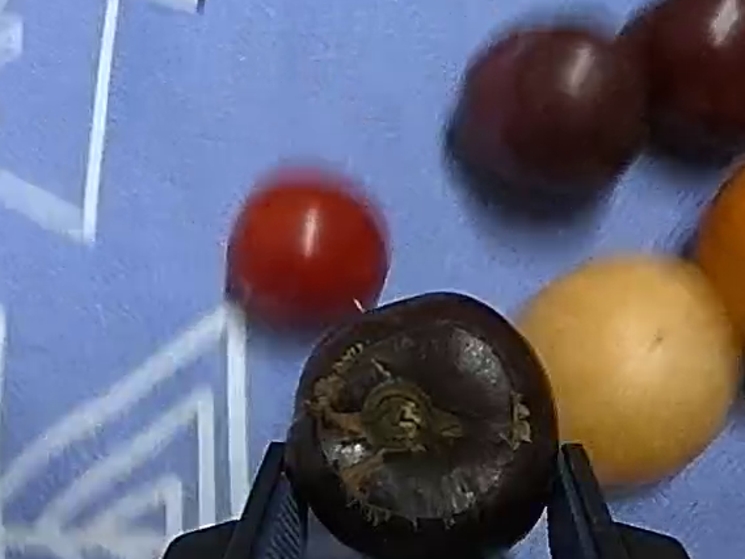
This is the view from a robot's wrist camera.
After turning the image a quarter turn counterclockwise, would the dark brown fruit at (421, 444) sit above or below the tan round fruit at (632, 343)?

Below.

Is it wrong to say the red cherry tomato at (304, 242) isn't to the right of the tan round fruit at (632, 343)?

No.

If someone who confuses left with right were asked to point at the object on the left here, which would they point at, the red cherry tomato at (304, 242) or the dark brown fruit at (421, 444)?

The dark brown fruit.

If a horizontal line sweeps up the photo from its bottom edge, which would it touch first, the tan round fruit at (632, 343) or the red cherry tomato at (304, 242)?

The tan round fruit.

